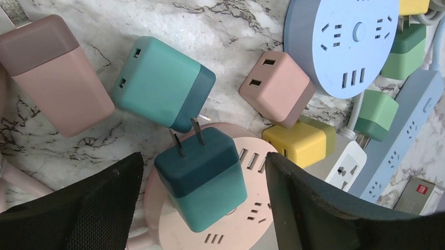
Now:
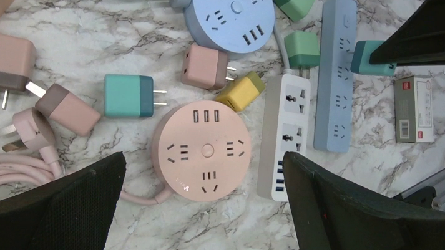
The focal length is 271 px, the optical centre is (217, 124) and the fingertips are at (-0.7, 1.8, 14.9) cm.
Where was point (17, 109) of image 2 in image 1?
out of view
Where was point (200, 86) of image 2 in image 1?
[259, 111]
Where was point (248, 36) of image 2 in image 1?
[348, 77]
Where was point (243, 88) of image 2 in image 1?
[313, 145]
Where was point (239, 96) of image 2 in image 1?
[304, 154]
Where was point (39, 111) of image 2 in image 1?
out of view
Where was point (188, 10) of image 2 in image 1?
[304, 0]
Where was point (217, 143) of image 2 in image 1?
[245, 200]
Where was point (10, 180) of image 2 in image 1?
out of view
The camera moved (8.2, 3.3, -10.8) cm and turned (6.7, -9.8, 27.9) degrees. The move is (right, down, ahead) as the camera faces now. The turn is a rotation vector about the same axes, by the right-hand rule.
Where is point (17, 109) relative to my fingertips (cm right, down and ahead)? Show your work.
Same point in image 1: out of view, so can't triangulate
Depth by eye ≈ 23.9 cm
Right of the camera ≈ -17.8 cm
Down from the camera ≈ -1.3 cm
Offset = (right, down, depth) − fingertips = (-17.8, -1.3, 23.9) − (-0.7, 1.8, 14.9) = (-17.1, -3.1, 9.0) cm
Would the fingertips close on that exact spot? no
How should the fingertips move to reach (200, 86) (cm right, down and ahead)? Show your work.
Same point in image 1: (259, 111)
Lens distortion: small
Corrected for the turn = (259, 111) rotated by (-6.7, 9.8, -27.9) degrees = (302, 111)
Disparity in x = 302 − 200 = 102 px
Pixels from centre = 302 − 217 = 85 px
Depth = (focal length × move right − pixels from centre × move ahead) / disparity = (271 × 8.2 − 85 × (-10.8)) / 102 = (2222.2 − (-918)) / 102 = 3140.2 / 102 = 30.8 cm
Right of the camera = (x − centre x) × depth / focal length = (200 − 217) × 30.8 / 271 = -1.9 cm
Down from the camera = (y − centre y) × depth / focal length = (86 − 124) × 30.8 / 271 = -4.3 cm
Offset = (right, down, depth) − fingertips = (-1.9, -4.3, 30.8) − (-0.7, 1.8, 14.9) = (-1.2, -6.1, 15.9) cm
Would the fingertips close on that exact spot? no
